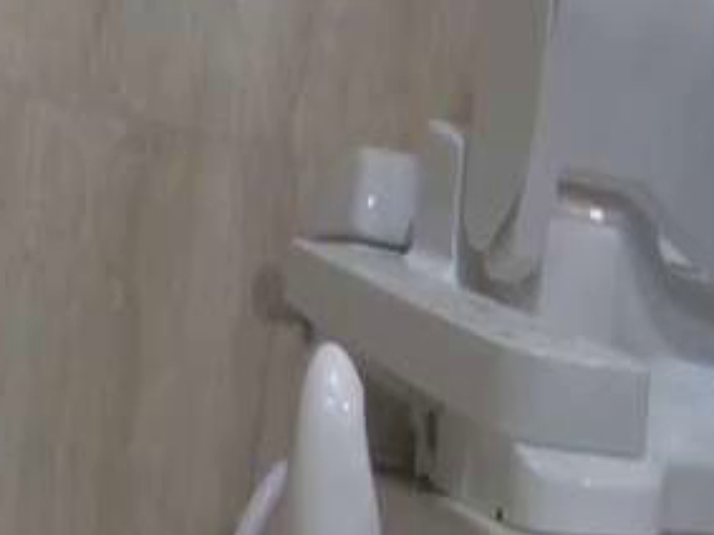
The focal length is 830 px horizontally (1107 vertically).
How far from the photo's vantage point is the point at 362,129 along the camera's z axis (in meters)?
0.82

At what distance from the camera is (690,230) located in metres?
0.51

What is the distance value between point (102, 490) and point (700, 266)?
502 millimetres

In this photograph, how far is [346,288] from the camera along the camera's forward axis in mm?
441

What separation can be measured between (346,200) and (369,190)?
0.02 m

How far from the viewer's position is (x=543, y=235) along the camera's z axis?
484 mm

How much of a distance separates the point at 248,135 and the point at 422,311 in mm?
469

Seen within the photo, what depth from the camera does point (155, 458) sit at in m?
0.73

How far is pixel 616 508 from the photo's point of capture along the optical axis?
16.40 inches

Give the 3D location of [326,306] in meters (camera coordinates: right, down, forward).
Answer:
(-0.019, 0.018, 0.476)

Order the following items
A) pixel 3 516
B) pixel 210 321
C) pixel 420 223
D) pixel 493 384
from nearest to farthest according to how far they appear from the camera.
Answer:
pixel 493 384 → pixel 420 223 → pixel 3 516 → pixel 210 321

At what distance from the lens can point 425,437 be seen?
1.653 feet

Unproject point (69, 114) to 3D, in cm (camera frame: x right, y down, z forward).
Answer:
(-25.7, -10.1, 72.4)

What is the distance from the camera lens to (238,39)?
783 mm

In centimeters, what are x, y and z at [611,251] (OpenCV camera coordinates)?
(14.8, -0.6, 49.8)

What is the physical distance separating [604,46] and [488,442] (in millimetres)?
184

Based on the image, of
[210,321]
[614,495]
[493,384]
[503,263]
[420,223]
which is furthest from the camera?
[210,321]

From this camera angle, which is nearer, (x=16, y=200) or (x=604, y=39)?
(x=604, y=39)

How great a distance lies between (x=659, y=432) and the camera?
1.576 feet

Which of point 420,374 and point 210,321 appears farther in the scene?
point 210,321

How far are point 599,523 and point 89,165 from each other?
50.6 centimetres

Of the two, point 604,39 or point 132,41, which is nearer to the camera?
point 604,39

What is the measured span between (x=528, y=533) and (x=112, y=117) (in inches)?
19.44
